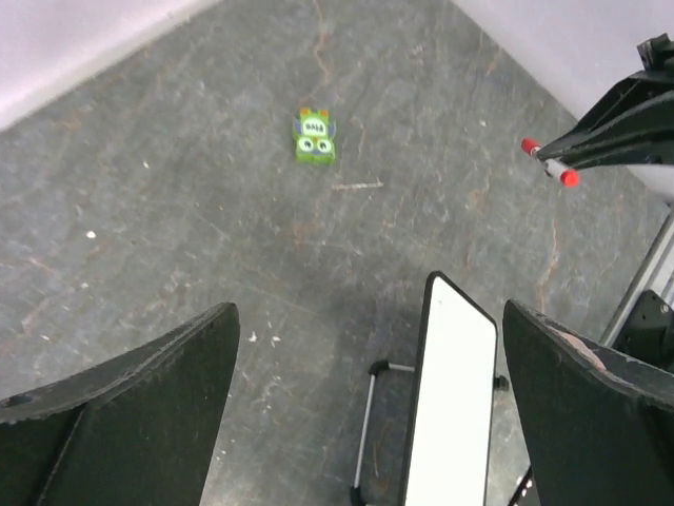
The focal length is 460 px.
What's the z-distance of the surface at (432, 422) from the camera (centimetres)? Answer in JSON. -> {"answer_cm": 38.3}
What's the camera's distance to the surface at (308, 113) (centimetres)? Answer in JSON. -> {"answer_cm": 58.3}
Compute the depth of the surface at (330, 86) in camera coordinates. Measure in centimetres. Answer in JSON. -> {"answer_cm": 62.4}
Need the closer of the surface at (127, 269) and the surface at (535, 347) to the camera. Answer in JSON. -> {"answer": "surface at (535, 347)"}
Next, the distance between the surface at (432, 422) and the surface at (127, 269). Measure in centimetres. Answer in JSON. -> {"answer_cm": 34.9}
